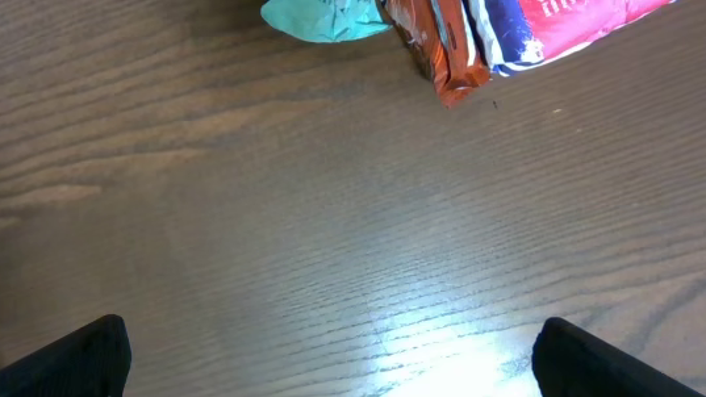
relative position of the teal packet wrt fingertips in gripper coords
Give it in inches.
0.1 inches left, 2.4 inches up, 6.7 inches forward

